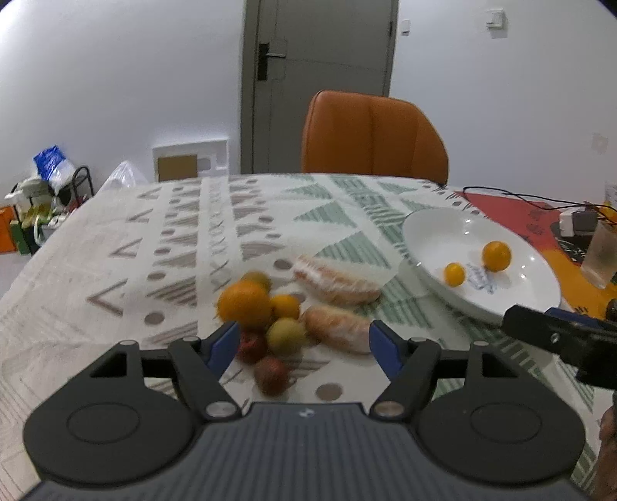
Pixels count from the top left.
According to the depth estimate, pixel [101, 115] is 1205 mm from the camera.
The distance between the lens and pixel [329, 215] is 376 mm.
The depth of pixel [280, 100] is 1448 mm.
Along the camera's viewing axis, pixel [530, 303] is 243 mm out.
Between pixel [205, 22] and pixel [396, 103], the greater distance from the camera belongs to pixel [205, 22].
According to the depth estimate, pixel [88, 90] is 1084 mm from the camera.
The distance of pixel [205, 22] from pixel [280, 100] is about 658 mm.
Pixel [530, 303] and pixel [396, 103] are 739 mm apart.
